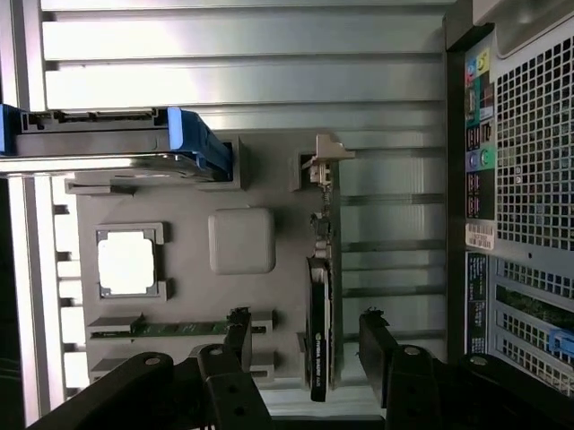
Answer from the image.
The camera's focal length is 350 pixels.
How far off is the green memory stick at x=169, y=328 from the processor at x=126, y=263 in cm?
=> About 6 centimeters
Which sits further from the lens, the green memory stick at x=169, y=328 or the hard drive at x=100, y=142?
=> The green memory stick
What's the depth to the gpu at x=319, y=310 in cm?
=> About 22 centimeters
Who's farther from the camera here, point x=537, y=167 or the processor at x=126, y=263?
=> The processor at x=126, y=263
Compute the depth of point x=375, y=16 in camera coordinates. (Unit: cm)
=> About 29 centimeters
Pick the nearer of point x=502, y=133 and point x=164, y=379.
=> Point x=164, y=379
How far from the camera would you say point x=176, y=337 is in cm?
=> About 27 centimeters
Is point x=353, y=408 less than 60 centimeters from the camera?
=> Yes
